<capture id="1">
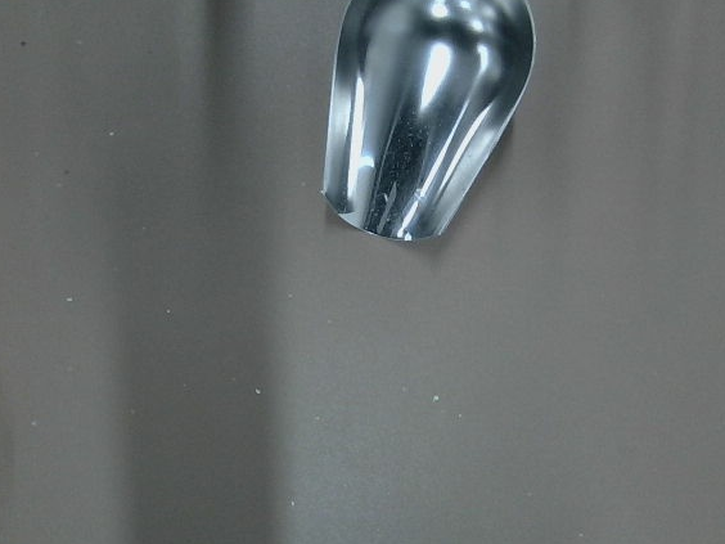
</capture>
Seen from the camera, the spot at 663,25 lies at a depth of 13 inches.
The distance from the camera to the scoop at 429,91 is 12 inches.
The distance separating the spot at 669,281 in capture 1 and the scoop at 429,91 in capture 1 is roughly 7 inches.
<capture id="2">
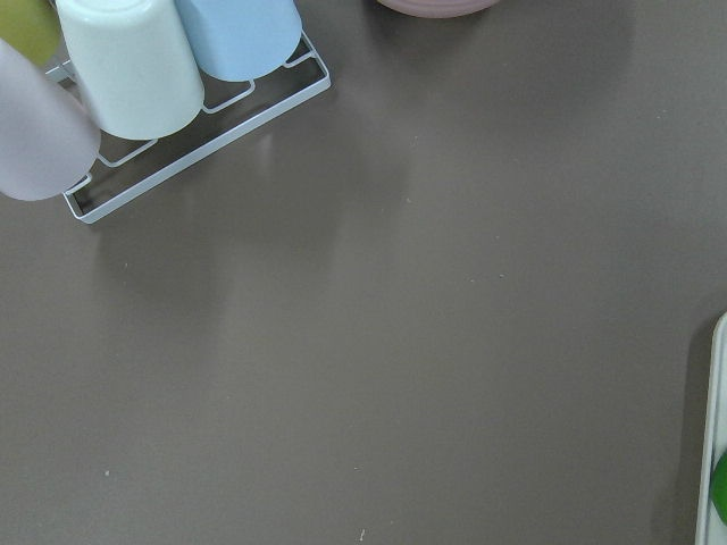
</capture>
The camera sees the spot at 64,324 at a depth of 16 inches.
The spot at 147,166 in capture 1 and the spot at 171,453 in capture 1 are 6 inches apart.
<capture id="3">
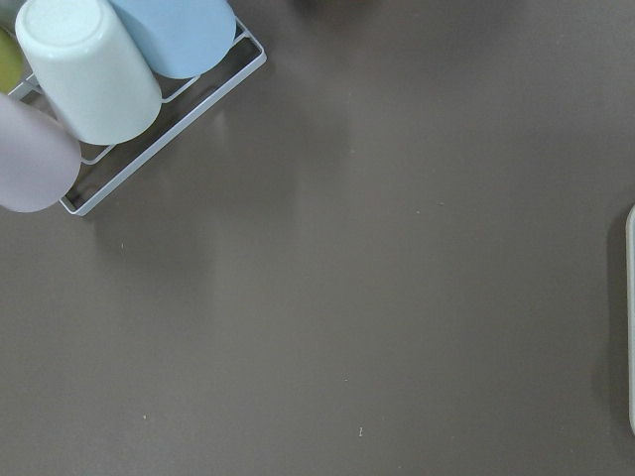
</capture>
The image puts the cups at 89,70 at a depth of 11 inches.
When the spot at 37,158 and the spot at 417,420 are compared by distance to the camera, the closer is the spot at 37,158.
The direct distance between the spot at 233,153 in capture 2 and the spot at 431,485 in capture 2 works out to 12 inches.
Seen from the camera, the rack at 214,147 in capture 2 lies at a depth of 17 inches.
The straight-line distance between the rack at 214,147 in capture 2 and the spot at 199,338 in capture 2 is 6 inches.
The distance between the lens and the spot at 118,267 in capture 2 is 16 inches.
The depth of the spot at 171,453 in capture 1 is 14 inches.
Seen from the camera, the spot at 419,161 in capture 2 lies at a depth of 16 inches.
